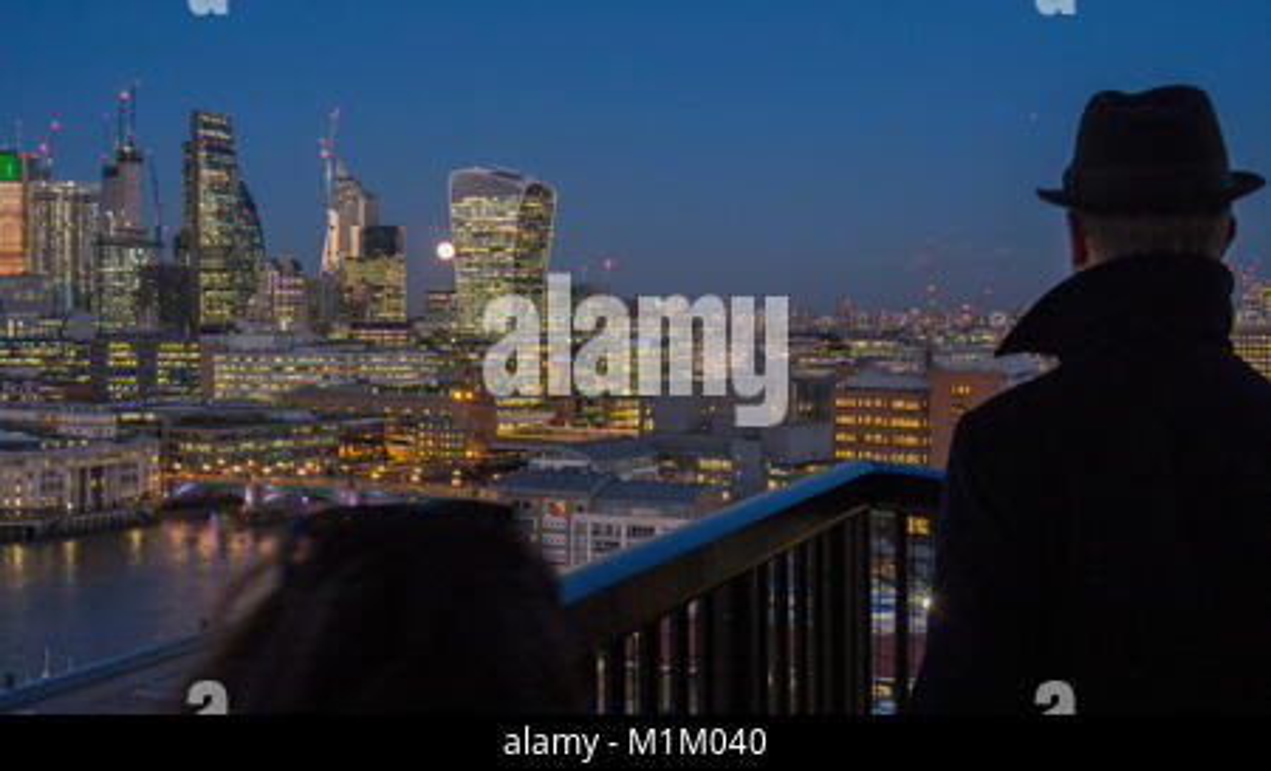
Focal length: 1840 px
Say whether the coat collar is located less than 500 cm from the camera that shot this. Yes
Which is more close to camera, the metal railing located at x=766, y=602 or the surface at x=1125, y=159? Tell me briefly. The surface at x=1125, y=159 is closer to the camera.
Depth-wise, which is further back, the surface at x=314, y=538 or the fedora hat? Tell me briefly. My answer is the fedora hat.
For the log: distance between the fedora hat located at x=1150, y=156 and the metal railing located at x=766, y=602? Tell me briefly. Around 116 cm.
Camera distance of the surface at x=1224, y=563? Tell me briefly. It's roughly 217 cm from the lens.
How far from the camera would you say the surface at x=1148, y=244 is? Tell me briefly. Around 226 cm.
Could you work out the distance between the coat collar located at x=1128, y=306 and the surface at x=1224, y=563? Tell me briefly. Just about 33 cm.
